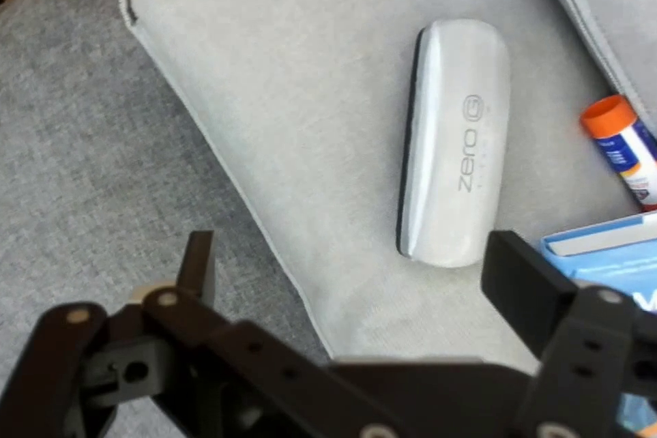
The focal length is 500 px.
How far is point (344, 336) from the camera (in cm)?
40.6
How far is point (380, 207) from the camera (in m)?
0.351
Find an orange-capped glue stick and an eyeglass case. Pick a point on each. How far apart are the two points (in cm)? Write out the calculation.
Orange-capped glue stick: at (638, 154), depth ≈ 34.8 cm
Eyeglass case: at (460, 145), depth ≈ 31.7 cm
Difference across the image ≈ 13.5 cm
Depth difference = 34.8 - 31.7 = 3.1 cm
Total distance = sqrt(difference across the image^2 + depth difference^2) = sqrt(13.5^2 + 3.1^2) = 13.9 cm
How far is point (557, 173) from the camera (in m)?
0.358
